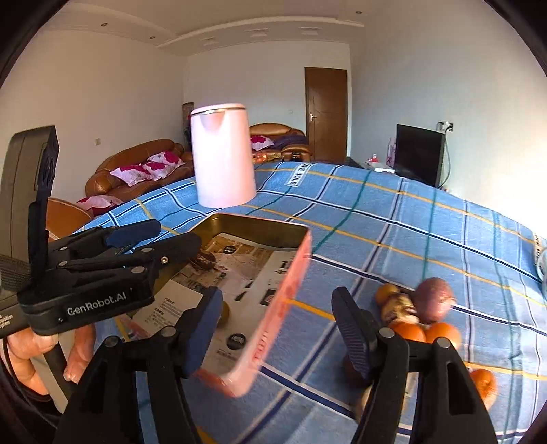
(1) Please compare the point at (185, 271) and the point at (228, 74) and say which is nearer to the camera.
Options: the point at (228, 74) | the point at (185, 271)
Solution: the point at (185, 271)
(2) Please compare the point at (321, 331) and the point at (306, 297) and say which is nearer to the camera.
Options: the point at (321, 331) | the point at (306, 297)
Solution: the point at (321, 331)
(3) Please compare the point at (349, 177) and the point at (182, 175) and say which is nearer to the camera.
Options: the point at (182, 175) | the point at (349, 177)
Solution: the point at (349, 177)
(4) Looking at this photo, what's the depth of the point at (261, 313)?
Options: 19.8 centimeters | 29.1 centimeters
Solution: 19.8 centimeters
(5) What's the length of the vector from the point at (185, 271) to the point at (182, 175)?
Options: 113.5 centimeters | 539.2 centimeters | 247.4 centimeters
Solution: 247.4 centimeters
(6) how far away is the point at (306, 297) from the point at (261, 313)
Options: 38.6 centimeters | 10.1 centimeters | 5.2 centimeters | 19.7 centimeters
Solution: 5.2 centimeters
